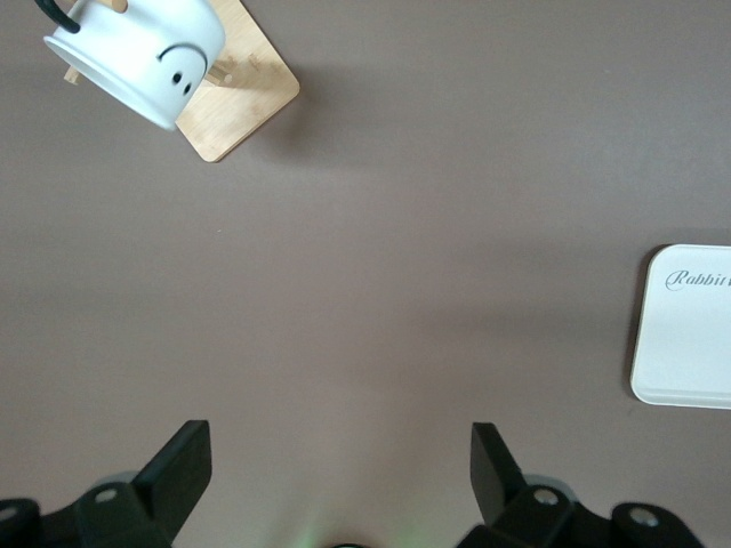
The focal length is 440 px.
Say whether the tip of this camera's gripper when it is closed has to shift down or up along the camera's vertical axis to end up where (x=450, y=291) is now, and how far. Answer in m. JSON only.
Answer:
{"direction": "up", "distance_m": 0.045}

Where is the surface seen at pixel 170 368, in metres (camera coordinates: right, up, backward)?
(-0.294, -0.133, -0.653)

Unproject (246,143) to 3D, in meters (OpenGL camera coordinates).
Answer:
(-0.162, 0.179, -0.582)

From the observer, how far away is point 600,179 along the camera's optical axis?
559 millimetres

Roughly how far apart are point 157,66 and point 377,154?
31.9 cm

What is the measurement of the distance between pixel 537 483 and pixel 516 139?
0.522 m

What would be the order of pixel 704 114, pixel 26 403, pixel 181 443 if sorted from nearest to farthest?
1. pixel 181 443
2. pixel 704 114
3. pixel 26 403

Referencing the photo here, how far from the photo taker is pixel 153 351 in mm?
650

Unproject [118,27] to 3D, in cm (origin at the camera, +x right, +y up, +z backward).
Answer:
(-16.0, 16.0, -28.0)

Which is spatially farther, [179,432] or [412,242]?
[412,242]

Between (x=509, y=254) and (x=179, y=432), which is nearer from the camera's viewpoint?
(x=179, y=432)

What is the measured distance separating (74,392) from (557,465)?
73.3 cm

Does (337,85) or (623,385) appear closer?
(337,85)

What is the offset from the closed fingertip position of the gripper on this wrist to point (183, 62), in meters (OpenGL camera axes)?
(-0.119, 0.213, -0.141)

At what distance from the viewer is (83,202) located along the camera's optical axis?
2.015 feet

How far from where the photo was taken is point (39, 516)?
10.4 cm

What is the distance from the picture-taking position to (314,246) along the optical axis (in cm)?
60.2

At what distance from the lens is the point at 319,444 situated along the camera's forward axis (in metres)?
0.660

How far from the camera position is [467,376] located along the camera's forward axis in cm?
62.2

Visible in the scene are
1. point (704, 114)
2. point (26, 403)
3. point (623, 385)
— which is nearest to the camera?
point (704, 114)

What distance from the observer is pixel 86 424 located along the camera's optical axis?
68.2cm

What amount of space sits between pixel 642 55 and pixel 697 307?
32.8 centimetres

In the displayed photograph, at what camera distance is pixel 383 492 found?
2.190ft

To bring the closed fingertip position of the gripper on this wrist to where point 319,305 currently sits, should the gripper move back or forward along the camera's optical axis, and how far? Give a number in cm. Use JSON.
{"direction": "forward", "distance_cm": 45.4}

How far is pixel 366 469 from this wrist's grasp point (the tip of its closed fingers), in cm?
54.6

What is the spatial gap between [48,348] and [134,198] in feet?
0.901

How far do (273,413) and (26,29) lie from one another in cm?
61.3
